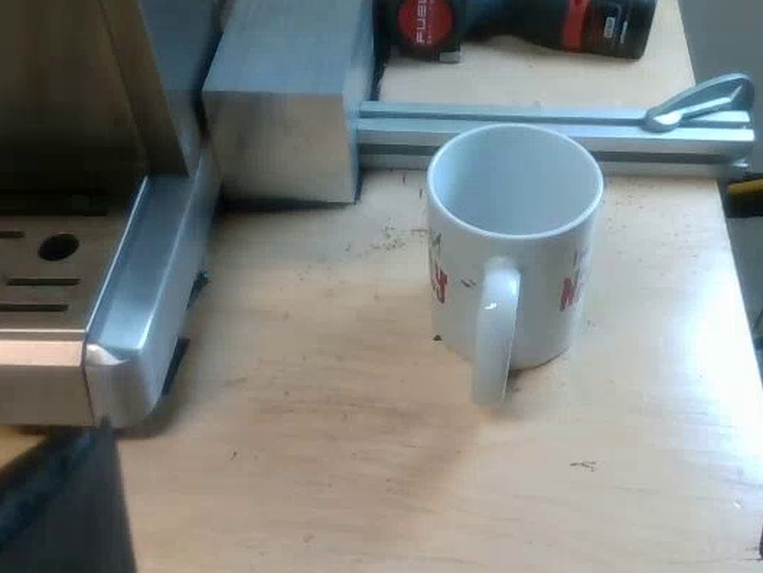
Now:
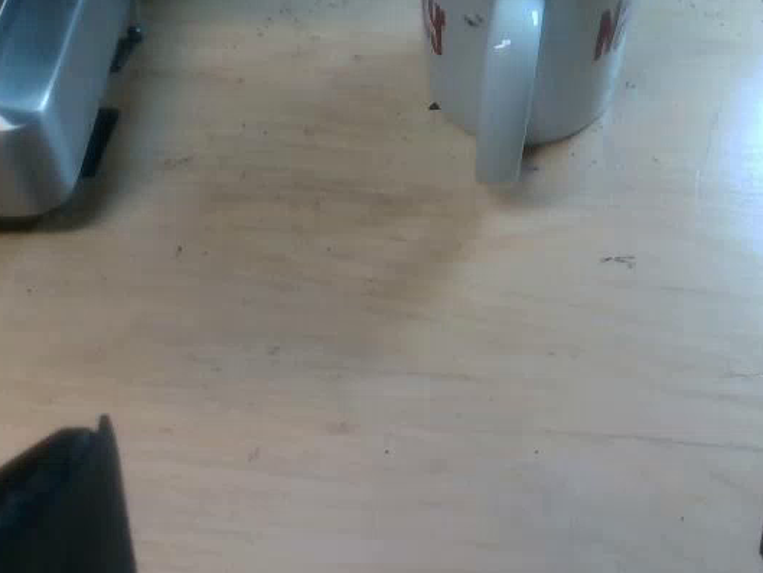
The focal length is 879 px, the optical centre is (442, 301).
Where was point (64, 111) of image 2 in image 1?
[155, 348]
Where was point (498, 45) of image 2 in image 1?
[487, 307]
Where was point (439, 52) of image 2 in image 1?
[442, 301]
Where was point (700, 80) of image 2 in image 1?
[646, 319]
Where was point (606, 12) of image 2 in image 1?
[567, 279]
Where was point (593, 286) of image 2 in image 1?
[563, 486]
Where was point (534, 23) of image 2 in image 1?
[513, 291]
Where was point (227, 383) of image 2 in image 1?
[270, 565]
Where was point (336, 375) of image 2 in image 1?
[358, 559]
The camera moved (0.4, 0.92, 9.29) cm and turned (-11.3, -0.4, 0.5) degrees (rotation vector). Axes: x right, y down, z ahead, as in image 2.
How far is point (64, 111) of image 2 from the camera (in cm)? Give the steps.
Match in image 1: (155, 348)
Lens distortion: small
Corrected for the turn = (155, 348) rotated by (11.3, 0.4, -0.5) degrees = (159, 176)
Parallax in x = 159 - 64 = 95 px
Pixels from centre = 159 - 442 = -283 px
Depth = (focal length * move right - pixels from centre * move ahead) / parallax = (879 * 0.4 - (-283) * 9.29) / 95 = (351.6 - (-2629.07)) / 95 = 2980.67 / 95 = 31.4 cm
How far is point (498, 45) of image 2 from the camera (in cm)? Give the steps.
Match in image 1: (487, 307)
Lens distortion: small
Corrected for the turn = (487, 307) rotated by (11.3, 0.4, -0.5) degrees = (493, 131)
Parallax in y = 131 - 45 = 86 px
Pixels from centre = 131 - 301 = -170 px
Depth = (focal length * move down - pixels from centre * move ahead) / parallax = (879 * 0.92 - (-170) * 9.29) / 86 = (808.68 - (-1579.3)) / 86 = 2387.98 / 86 = 27.8 cm
